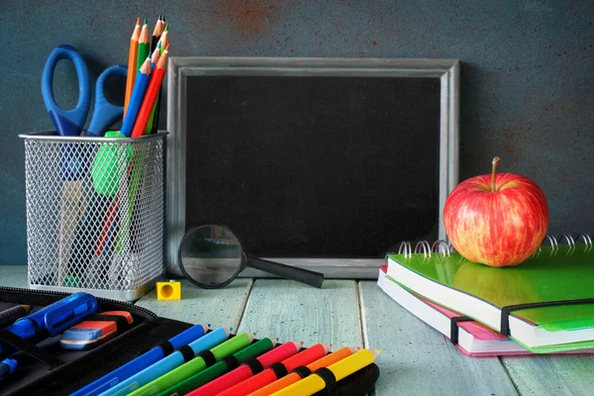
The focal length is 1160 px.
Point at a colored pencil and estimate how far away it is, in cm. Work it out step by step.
Position in the image: (157, 103)
Endpoints: (151, 133), (167, 24)
Span in the image = √((167 - 151)² + (133 - 24)²) = 110 px
Real span ≈ 7.3 cm
Distance = focal length · real span / span in the image = 1160 · 7.3 / 110 = 77.0 cm
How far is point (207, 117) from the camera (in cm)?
79.3
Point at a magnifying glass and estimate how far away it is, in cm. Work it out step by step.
Position in the image: (228, 259)
Endpoints: (178, 249), (323, 279)
Span in the image = √((323 - 178)² + (279 - 249)²) = 148 px
Real span ≈ 9.7 cm
Distance = focal length · real span / span in the image = 1160 · 9.7 / 148 = 76.0 cm
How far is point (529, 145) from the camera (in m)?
0.80
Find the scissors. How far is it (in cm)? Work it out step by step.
Position in the image: (71, 149)
Endpoints: (61, 284), (81, 56)
Span in the image = √((81 - 61)² + (284 - 56)²) = 229 px
Real span ≈ 15.1 cm
Distance = focal length · real span / span in the image = 1160 · 15.1 / 229 = 76.5 cm
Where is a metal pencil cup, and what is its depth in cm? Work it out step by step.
Position in the image: (94, 213)
Endpoints: (88, 138), (102, 296)
Span in the image = √((102 - 88)² + (296 - 138)²) = 159 px
Real span ≈ 10.2 cm
Distance = focal length · real span / span in the image = 1160 · 10.2 / 159 = 74.4 cm
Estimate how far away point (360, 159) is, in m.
0.79
